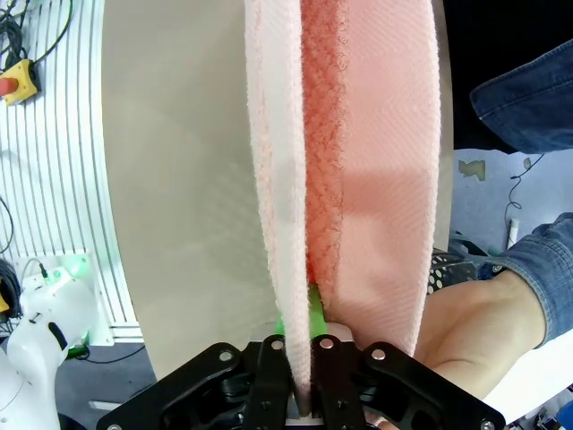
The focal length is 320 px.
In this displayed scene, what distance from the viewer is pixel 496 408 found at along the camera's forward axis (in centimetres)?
82.2

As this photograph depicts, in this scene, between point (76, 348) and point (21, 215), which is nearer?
point (21, 215)

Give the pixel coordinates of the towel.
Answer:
(348, 152)

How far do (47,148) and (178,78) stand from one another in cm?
37.8

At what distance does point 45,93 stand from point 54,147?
12.6 cm

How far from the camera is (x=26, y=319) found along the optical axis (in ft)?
1.493

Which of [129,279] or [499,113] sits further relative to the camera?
[129,279]

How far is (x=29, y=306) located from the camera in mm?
512

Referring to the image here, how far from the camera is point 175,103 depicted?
44.9 cm

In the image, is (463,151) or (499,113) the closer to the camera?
(499,113)

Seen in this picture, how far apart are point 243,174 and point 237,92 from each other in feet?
0.415

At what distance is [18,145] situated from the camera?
1.763ft

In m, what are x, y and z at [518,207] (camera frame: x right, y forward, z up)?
(1.451, 1.663, 0.086)

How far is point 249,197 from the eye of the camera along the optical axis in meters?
0.503

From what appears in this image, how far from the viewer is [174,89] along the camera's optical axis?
443 mm

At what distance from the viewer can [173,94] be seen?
0.445m

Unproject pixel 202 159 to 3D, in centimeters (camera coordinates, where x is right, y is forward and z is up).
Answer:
(-13.0, 47.8, 9.4)

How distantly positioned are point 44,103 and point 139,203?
37.5cm
